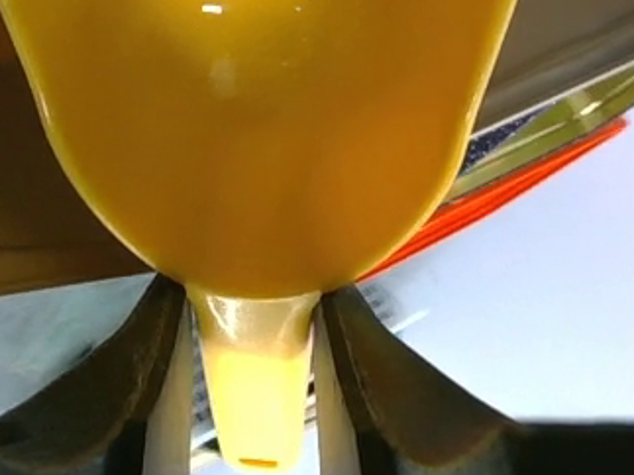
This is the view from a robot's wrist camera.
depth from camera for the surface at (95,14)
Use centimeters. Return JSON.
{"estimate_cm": 10.5}

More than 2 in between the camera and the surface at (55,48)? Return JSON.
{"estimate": true}

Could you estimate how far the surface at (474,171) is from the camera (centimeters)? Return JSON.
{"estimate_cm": 40.5}

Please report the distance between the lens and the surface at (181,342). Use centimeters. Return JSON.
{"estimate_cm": 11.5}

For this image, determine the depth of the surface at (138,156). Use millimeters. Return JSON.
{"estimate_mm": 116}

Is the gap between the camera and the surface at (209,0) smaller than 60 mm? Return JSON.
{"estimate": false}

